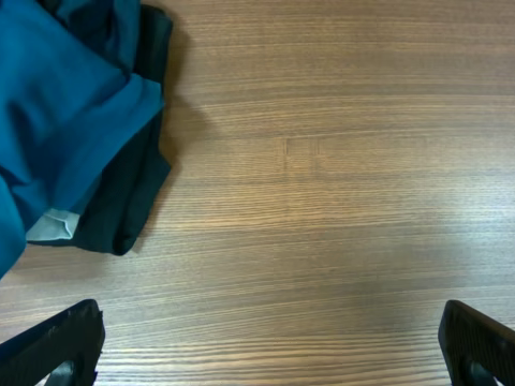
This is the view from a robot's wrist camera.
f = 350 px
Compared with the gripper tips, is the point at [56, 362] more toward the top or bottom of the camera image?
bottom
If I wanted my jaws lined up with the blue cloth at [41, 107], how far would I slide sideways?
0.153 metres left
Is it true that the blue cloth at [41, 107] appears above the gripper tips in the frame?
yes
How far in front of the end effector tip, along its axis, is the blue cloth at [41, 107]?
0.157 metres
